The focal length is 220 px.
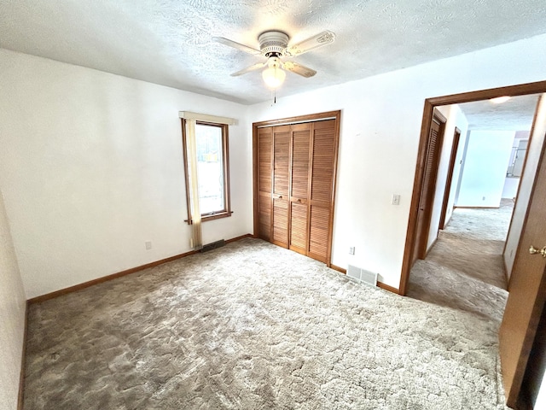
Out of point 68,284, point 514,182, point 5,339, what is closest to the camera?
point 5,339

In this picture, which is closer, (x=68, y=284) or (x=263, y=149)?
(x=68, y=284)

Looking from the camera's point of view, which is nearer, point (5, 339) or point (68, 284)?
point (5, 339)

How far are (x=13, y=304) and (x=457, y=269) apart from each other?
477cm

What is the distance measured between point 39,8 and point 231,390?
8.82 feet

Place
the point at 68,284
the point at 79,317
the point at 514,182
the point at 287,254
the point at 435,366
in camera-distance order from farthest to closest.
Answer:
1. the point at 514,182
2. the point at 287,254
3. the point at 68,284
4. the point at 79,317
5. the point at 435,366

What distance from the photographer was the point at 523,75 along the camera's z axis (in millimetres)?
1684

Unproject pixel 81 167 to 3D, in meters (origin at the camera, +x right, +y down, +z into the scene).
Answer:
(-2.06, -0.40, 2.41)

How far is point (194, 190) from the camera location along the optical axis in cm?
328

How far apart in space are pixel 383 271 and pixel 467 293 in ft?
3.21

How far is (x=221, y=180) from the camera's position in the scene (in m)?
3.79

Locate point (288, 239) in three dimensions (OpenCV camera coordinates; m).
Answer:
(0.26, 0.57, 3.69)

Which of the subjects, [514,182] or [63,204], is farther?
[514,182]

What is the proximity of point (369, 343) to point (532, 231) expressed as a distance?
4.91ft

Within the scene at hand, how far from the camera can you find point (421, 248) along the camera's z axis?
3449 millimetres

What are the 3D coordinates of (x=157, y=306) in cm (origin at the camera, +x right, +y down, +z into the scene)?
(-117, 102, 227)

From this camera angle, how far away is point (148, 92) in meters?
2.76

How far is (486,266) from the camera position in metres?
3.26

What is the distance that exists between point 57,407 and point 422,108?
358 centimetres

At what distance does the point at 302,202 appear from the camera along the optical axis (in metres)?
3.38

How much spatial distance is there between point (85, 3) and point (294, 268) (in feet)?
10.0

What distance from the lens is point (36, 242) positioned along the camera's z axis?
224 cm

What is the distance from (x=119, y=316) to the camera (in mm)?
2107
